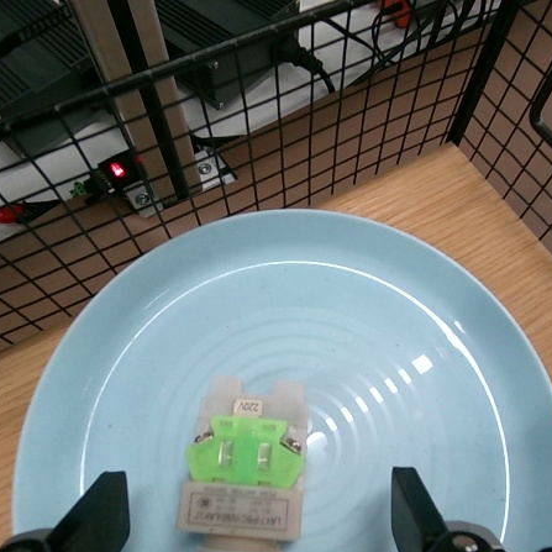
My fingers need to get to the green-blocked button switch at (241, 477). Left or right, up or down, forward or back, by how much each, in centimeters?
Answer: left: 0.5, then up: 0.9, then back: 1.6
